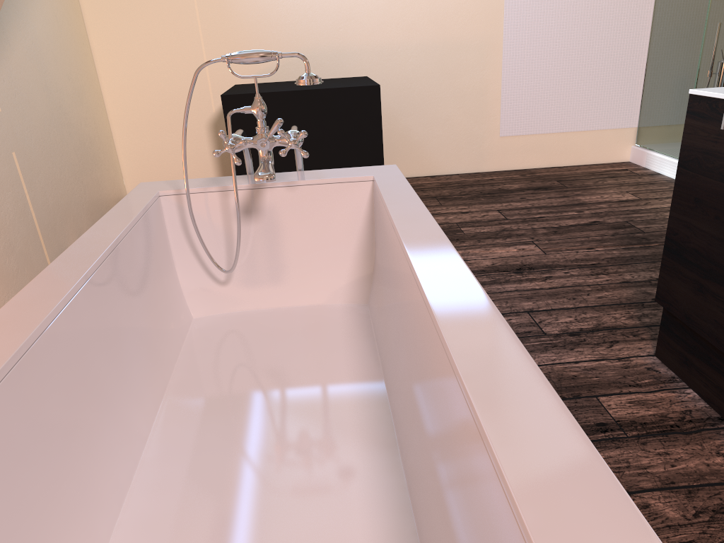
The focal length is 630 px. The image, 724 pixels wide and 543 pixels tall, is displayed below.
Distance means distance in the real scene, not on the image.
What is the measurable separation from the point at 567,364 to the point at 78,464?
155cm

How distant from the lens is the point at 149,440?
1.31 m

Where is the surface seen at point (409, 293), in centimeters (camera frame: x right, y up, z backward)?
(9, 1, -120)

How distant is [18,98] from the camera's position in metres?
3.13

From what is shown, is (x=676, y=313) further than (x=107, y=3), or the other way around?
(x=107, y=3)

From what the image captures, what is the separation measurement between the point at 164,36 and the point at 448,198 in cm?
224

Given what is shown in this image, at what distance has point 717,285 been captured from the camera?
5.50 ft

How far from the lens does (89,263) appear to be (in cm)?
124

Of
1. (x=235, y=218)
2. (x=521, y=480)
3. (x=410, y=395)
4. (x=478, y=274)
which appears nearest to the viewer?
(x=521, y=480)

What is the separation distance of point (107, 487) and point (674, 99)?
4429mm

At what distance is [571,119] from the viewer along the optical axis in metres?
4.74

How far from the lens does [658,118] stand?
4.50 meters

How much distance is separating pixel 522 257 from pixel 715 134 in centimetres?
144

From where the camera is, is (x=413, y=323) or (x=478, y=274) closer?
(x=413, y=323)

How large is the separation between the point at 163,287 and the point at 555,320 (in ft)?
4.75

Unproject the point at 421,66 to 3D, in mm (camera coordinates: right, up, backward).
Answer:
(429, 1656, -4502)

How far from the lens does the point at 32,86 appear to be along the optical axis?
3.31 m

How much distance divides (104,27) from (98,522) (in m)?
4.08

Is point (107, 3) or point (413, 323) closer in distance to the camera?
point (413, 323)

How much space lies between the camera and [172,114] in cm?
449

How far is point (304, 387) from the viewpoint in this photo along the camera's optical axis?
57.8 inches

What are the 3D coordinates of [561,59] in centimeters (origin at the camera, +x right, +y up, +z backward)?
(145, 172, -456)

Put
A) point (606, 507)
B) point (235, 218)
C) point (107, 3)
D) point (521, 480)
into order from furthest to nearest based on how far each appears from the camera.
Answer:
point (107, 3), point (235, 218), point (521, 480), point (606, 507)
